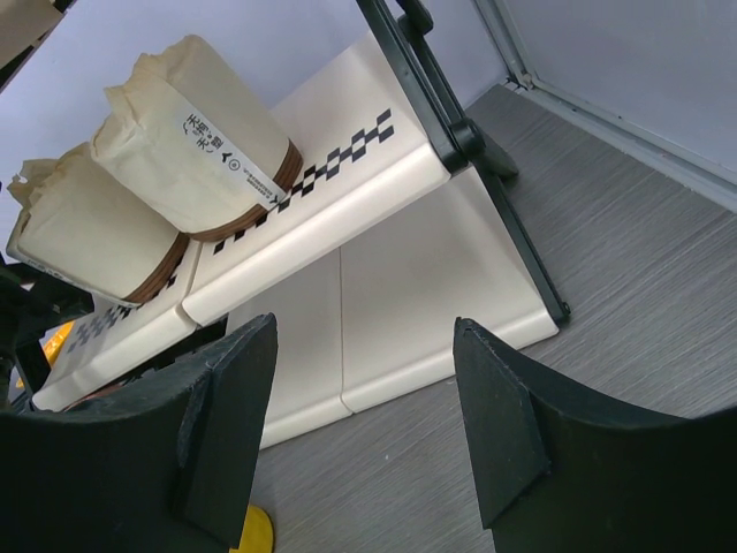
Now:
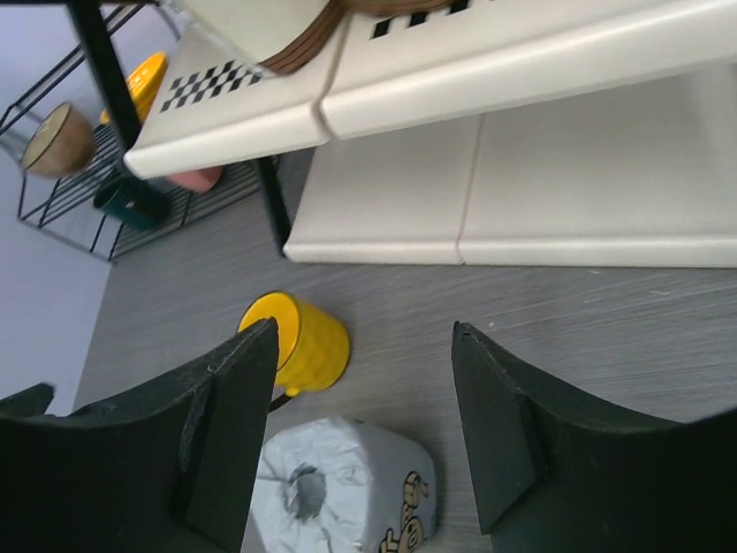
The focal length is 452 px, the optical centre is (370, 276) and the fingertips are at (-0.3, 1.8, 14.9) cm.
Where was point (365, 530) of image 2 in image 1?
out of view
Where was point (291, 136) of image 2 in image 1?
[166, 334]
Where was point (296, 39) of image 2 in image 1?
[151, 274]
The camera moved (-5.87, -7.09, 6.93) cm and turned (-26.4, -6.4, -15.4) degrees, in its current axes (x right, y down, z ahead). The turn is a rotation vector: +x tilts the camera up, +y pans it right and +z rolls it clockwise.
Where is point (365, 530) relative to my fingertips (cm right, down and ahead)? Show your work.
Same point in image 1: out of view, so can't triangulate
Depth ≈ 27.9 cm
Right of the camera ≈ -0.3 cm
Down from the camera ≈ 15.9 cm
Offset = (right, down, depth) − fingertips = (-0.3, 15.9, 27.9) − (-0.3, 1.8, 14.9) = (0.0, 14.1, 13.0) cm
Between the fingers? no
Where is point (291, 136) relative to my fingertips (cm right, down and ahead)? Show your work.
Same point in image 1: (166, 334)
Lens distortion: small
Without the rotation = (166, 334) rotated by (26.4, 6.4, 15.4) degrees = (232, 71)
Disparity in y = 71 − 136 = -65 px
Pixels from centre = 71 − 276 = -205 px
Depth = (focal length × move down − pixels from centre × move ahead) / disparity = (452 × (-7.09) − (-205) × 6.93) / (-65) = (-3204.68 − (-1420.65)) / (-65) = -1784.03 / (-65) = 27.4 cm
Right of the camera = (x − centre x) × depth / focal length = (291 − 370) × 27.4 / 452 = -4.8 cm
Down from the camera = (y − centre y) × depth / focal length = (136 − 276) × 27.4 / 452 = -8.5 cm
Offset = (right, down, depth) − fingertips = (-4.8, -8.5, 27.4) − (-0.3, 1.8, 14.9) = (-4.5, -10.3, 12.5) cm
Between the fingers? no
